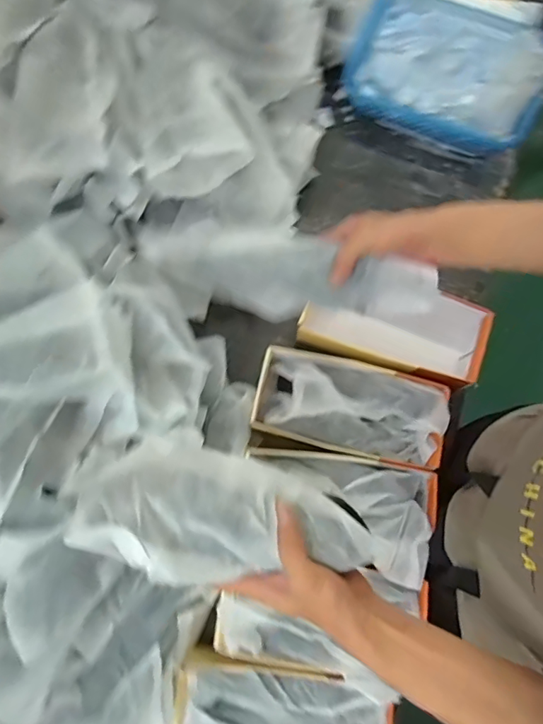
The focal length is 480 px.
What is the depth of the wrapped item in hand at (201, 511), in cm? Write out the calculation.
Edges: (73, 484), (375, 558)
Physical span ~ 26.4 cm
Apparent span = sqrt((375 - 73)**2 + (558 - 484)**2) = 311 px
Depth = focal length * physical span / apparent span = 480 * 26.4 / 311 = 40.7 cm
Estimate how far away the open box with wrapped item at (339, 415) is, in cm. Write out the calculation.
Edges: (256, 385), (447, 428)
Physical span ~ 29.6 cm
Apparent span = sqrt((447 - 256)**2 + (428 - 385)**2) = 196 px
Depth = focal length * physical span / apparent span = 480 * 29.6 / 196 = 72.5 cm
